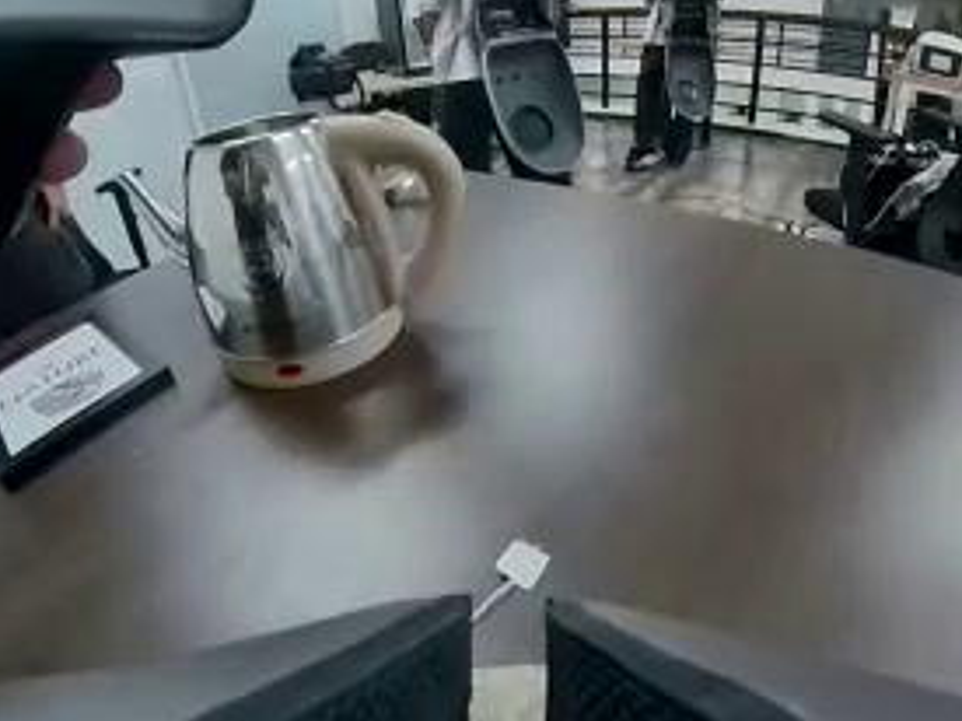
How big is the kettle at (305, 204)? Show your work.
True size: about 18.4 cm
Endpoints: (264, 120), (379, 352)
Apparent size = sqrt((379 - 264)^2 + (352 - 120)^2) = 259 px
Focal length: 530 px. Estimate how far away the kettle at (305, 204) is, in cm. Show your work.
Distance from the camera = focal length * true size / apparent size = 530 * 18.4 / 259 = 37.7 cm
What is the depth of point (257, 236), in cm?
32.9
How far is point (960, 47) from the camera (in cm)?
210.3
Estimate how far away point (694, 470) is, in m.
0.289
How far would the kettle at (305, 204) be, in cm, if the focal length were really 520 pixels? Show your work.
Distance from the camera = focal length * true size / apparent size = 520 * 18.4 / 259 = 36.9 cm
